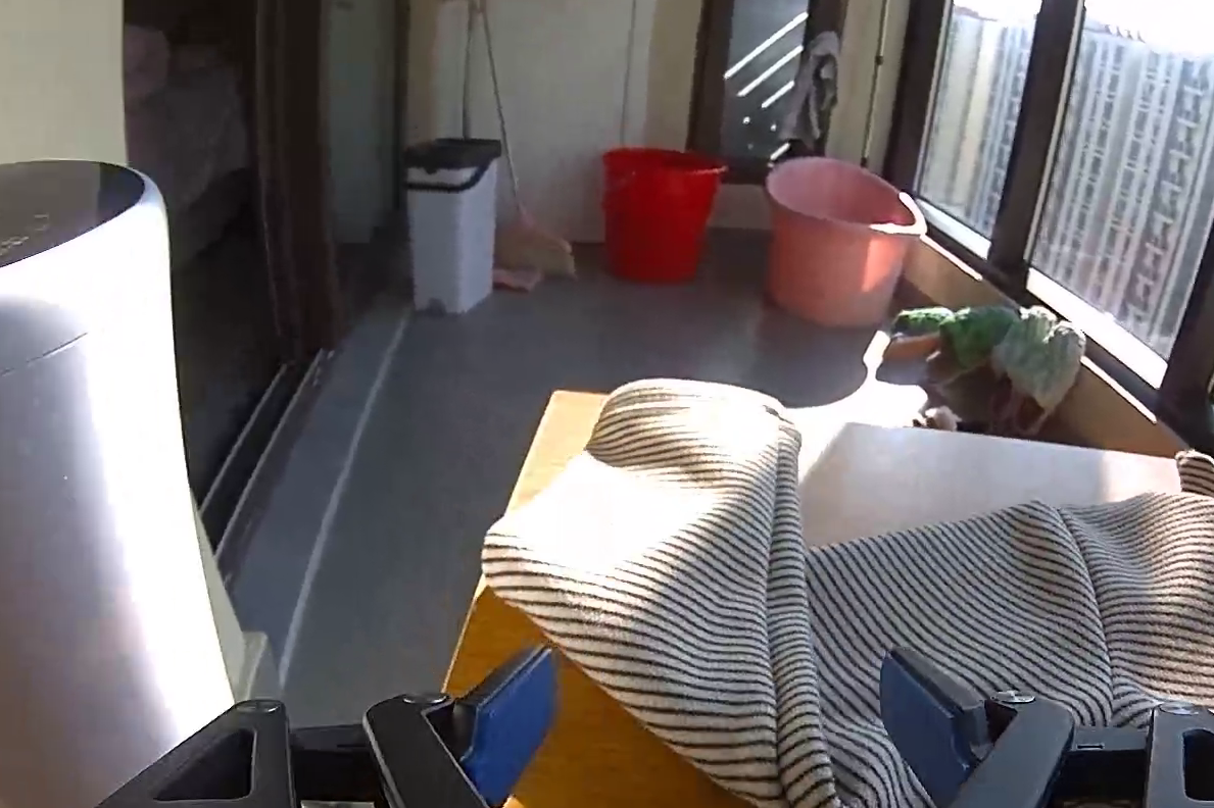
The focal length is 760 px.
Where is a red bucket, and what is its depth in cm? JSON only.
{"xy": [659, 195], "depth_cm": 186.3}
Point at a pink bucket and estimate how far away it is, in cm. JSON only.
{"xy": [845, 228], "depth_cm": 173.6}
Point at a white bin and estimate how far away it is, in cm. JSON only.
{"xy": [448, 177], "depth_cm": 151.9}
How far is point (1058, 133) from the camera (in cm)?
156.0
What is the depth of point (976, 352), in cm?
158.9
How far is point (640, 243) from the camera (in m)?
1.95
